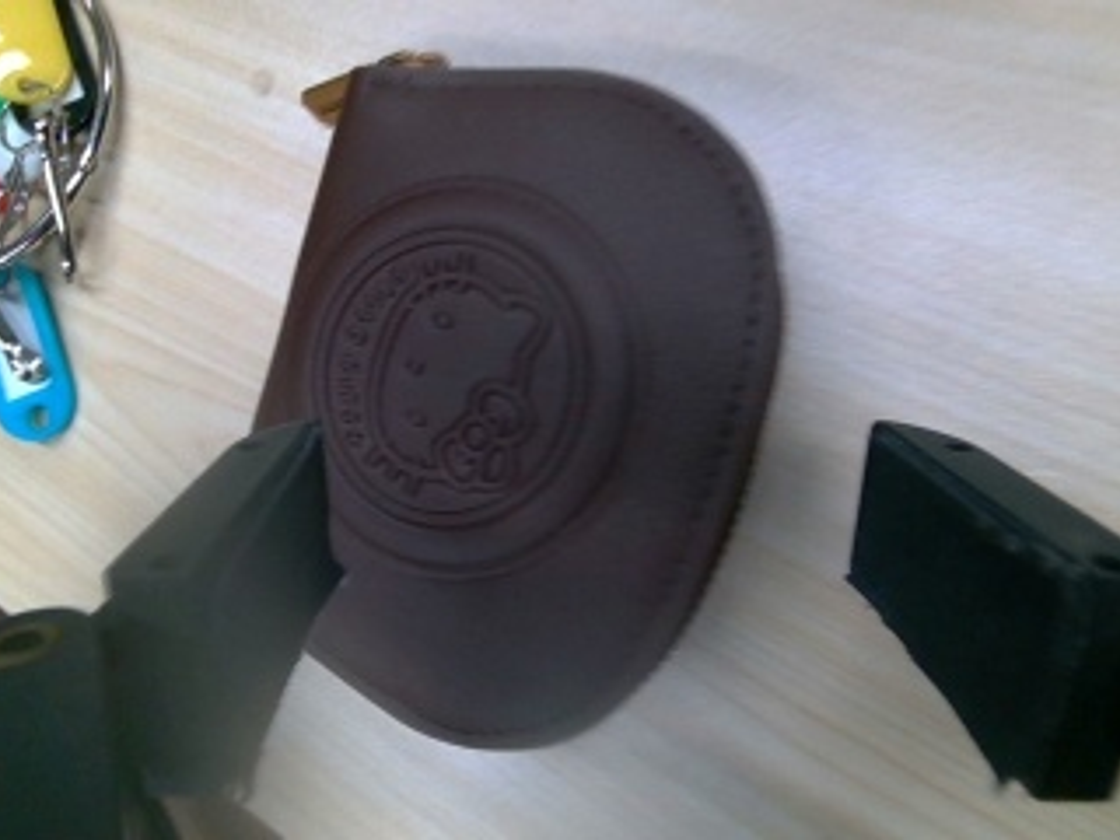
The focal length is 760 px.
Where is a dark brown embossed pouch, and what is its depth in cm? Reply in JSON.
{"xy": [526, 355], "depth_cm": 12.0}
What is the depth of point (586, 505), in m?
0.12
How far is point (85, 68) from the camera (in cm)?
18.6
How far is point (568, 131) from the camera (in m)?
0.12
